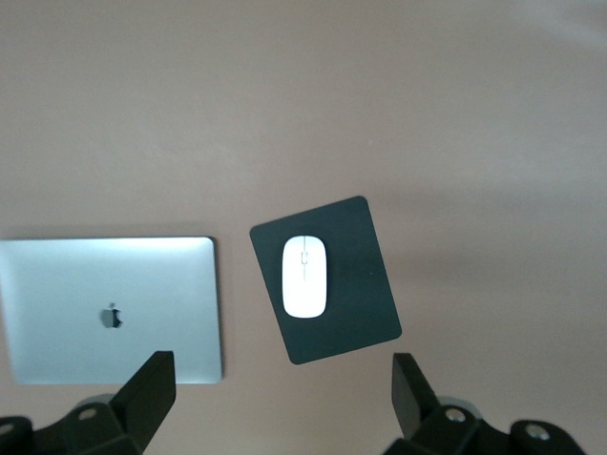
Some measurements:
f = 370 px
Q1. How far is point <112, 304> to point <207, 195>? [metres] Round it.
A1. 0.20 m.

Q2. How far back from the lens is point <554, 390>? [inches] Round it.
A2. 21 in.

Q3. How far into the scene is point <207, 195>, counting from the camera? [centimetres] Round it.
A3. 50 cm.

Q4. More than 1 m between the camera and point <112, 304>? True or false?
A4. False.

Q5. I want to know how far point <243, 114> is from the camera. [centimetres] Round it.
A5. 48 cm.

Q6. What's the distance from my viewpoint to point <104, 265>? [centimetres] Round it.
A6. 51 cm.

